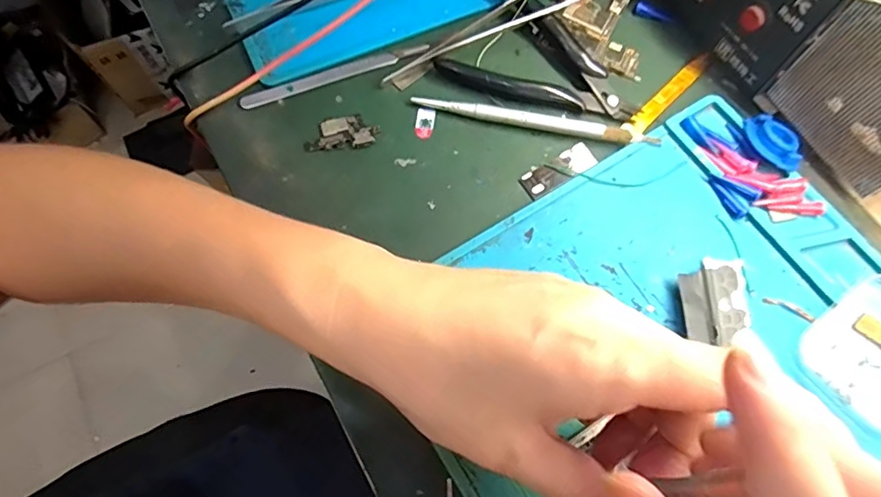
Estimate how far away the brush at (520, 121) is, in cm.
31.3
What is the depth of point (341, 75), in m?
0.326
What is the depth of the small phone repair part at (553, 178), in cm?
30.4
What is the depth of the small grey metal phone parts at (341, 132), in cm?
31.3
